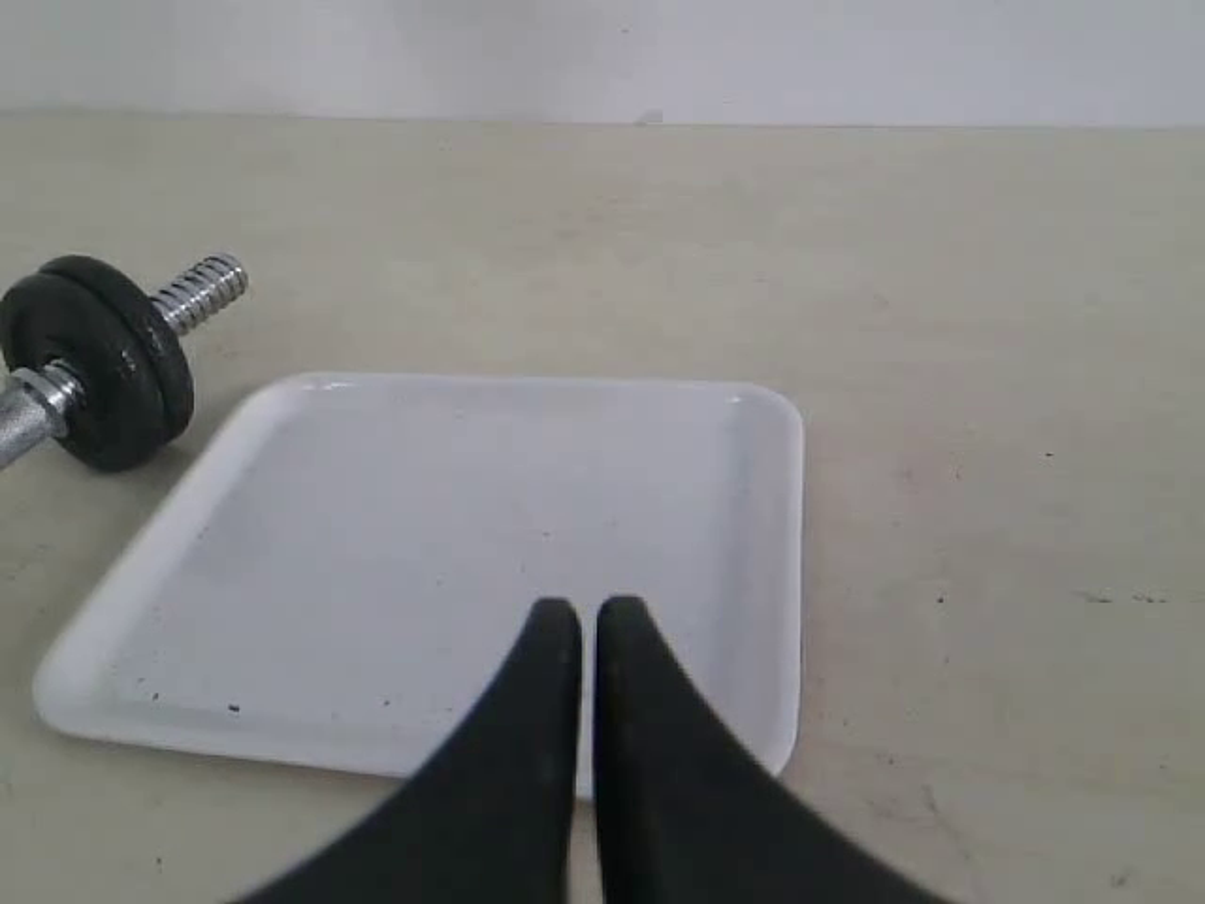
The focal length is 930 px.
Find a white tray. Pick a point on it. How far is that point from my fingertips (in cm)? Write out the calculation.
Where the fingertips would meet: pixel (595, 660), depth: about 12.0 cm
White tray: pixel (321, 601), depth: about 35.1 cm
Ahead = object depth - fingertip depth = 35.1 - 12.0 = 23.1 cm
Right of the fingertips: about -10.4 cm
Down from the fingertips: about 3.9 cm
Total distance = sqrt(ahead^2 + right^2 + down^2) = sqrt(23.1^2 + (-10.4)^2 + 3.9^2) = 25.6 cm
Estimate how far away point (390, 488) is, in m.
0.40
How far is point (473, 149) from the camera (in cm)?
68.4
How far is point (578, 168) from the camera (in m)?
0.63
